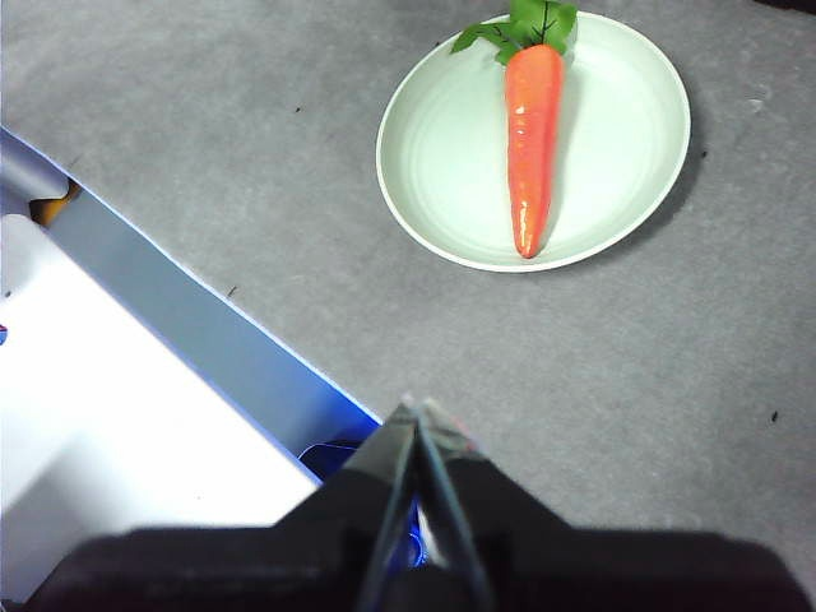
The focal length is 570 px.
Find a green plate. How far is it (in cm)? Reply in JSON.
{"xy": [440, 153], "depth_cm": 41.3}
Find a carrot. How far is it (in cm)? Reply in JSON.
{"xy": [534, 143], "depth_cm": 36.0}
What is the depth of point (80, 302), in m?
0.447
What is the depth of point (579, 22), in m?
0.395
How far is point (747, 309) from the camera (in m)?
0.322
